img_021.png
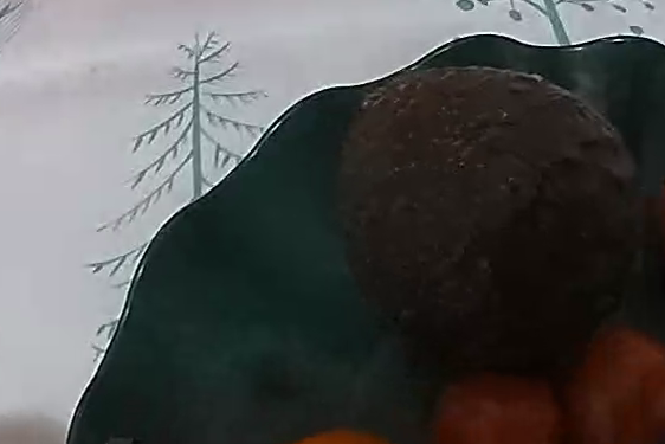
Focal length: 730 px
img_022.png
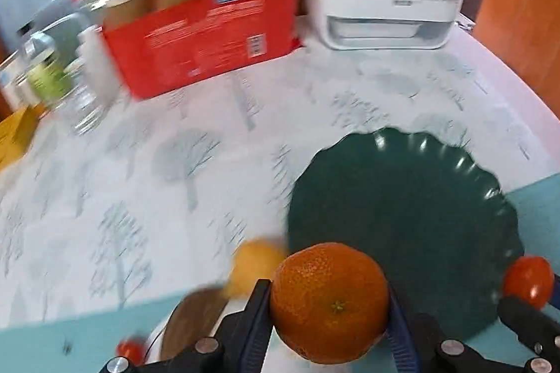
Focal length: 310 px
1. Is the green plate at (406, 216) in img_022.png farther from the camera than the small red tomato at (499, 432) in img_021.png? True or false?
True.
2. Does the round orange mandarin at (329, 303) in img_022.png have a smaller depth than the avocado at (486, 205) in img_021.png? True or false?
True.
